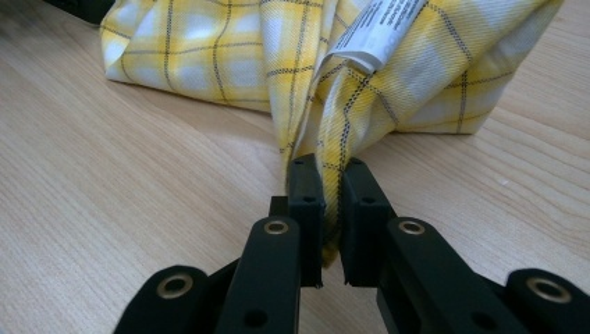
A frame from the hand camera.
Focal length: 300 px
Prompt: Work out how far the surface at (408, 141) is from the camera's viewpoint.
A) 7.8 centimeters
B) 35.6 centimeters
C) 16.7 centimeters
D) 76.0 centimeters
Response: C

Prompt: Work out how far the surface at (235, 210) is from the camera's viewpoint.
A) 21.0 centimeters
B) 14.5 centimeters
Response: B

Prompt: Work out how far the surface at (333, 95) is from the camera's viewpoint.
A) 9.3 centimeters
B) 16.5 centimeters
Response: A

